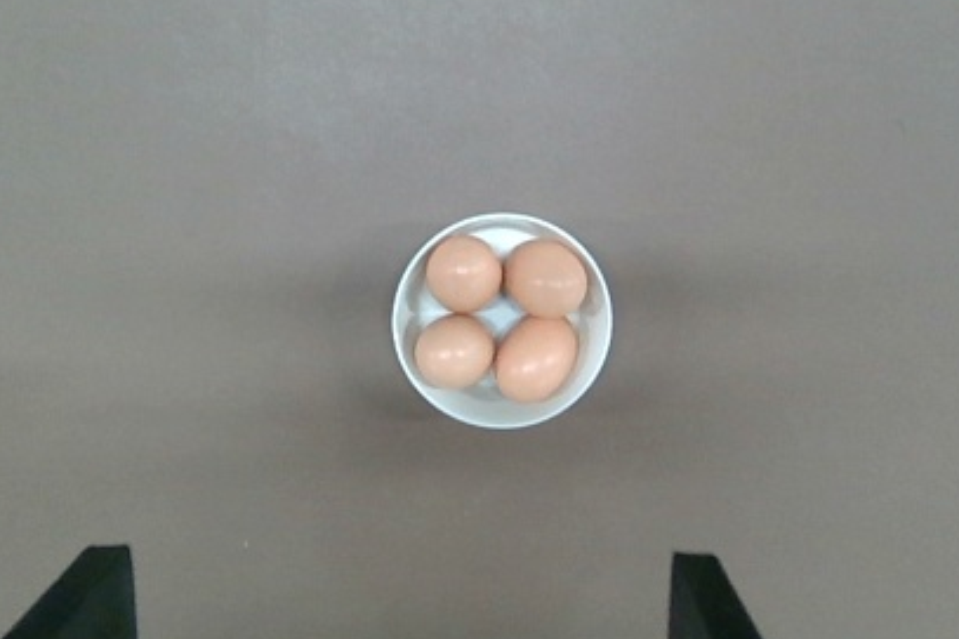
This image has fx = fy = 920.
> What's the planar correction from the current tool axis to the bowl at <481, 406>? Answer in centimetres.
right by 2.1 centimeters and down by 7.5 centimeters
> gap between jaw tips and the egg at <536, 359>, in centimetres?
around 34.1 centimeters
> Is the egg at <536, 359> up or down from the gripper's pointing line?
down
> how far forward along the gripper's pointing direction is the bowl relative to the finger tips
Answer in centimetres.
around 34.4 centimeters
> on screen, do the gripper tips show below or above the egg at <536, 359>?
below
